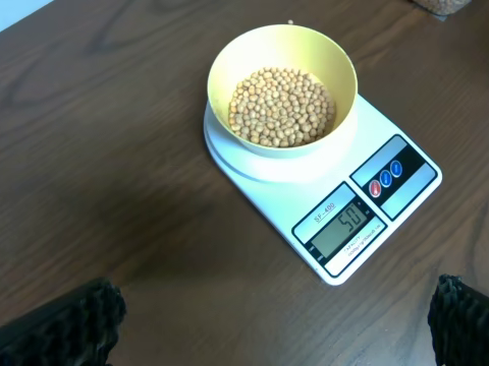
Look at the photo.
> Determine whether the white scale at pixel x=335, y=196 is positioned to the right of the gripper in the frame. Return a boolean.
True
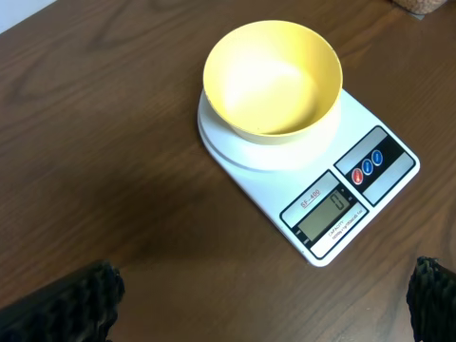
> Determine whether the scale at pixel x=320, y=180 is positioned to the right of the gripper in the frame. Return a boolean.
True
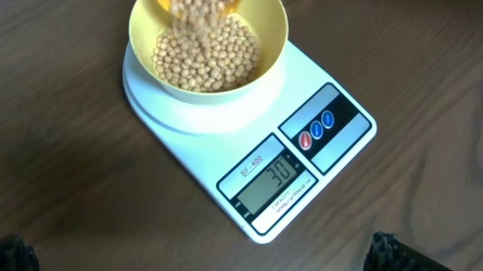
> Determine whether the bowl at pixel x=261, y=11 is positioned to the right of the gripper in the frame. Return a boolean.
True
